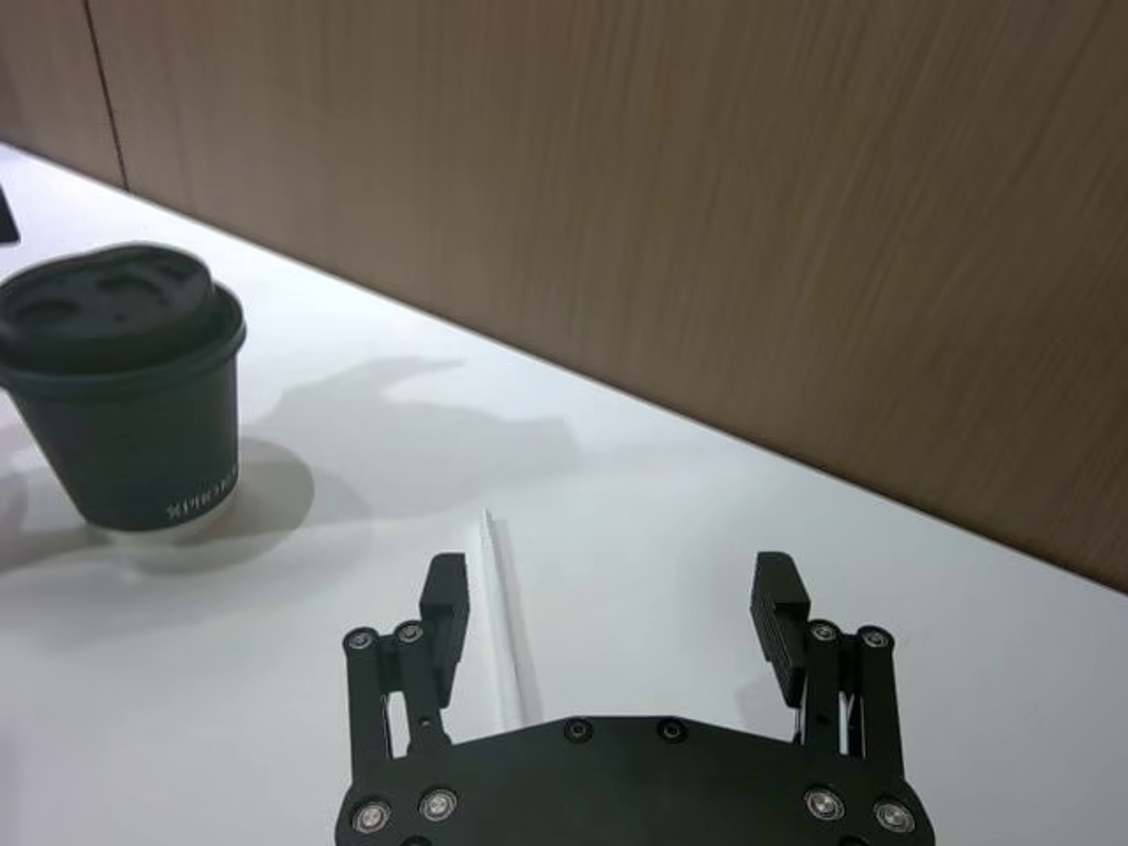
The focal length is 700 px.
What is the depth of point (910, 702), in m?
0.295
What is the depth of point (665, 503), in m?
0.372
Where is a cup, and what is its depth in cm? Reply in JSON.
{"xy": [118, 335], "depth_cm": 23.7}
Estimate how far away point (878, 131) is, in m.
0.315
